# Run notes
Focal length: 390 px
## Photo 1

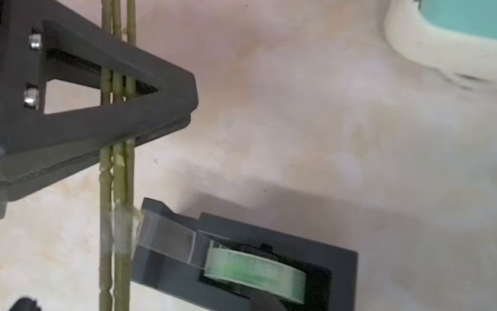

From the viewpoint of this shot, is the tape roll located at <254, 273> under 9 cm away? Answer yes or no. No
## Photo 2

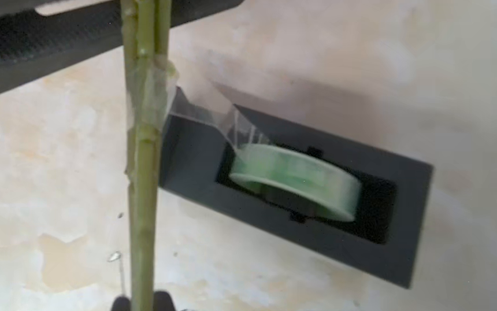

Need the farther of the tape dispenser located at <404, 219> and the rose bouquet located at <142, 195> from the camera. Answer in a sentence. The tape dispenser is farther.
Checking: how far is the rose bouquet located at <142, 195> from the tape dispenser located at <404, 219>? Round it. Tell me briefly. About 12 cm apart.
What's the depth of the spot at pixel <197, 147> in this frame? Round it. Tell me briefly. 17 cm or so.
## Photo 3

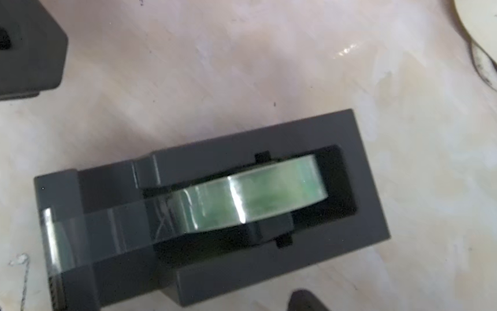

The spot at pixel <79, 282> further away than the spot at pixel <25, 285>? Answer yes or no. No
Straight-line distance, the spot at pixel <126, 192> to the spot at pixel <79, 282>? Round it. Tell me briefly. approx 4 cm
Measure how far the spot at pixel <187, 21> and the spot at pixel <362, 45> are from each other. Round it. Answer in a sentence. My estimate is 10 cm.
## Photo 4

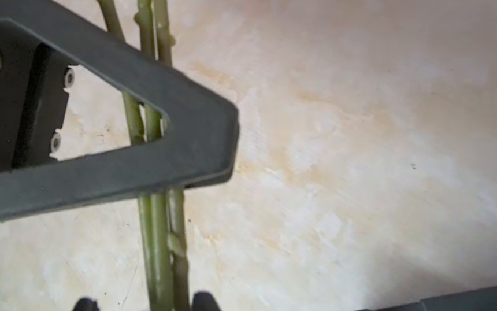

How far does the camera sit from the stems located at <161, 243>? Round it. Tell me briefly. 10 cm.
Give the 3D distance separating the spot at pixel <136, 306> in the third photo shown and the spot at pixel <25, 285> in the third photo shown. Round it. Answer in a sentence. It's about 5 cm.
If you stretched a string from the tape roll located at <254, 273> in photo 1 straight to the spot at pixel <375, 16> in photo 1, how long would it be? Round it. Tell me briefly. Roughly 22 cm in a straight line.
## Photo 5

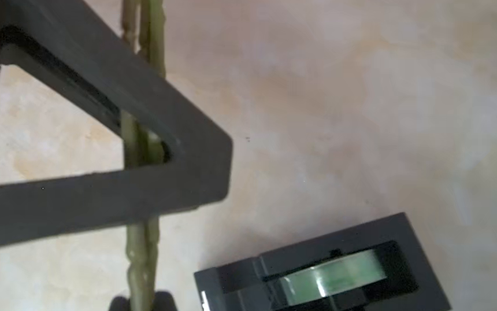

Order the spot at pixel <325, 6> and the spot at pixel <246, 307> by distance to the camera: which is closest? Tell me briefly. Should be the spot at pixel <246, 307>.
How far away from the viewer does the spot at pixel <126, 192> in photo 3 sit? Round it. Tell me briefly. Around 13 cm.
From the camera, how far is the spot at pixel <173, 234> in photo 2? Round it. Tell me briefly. Depth: 22 cm.
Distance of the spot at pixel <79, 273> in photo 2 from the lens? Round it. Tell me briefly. About 22 cm.
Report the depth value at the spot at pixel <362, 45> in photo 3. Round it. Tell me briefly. Roughly 24 cm.
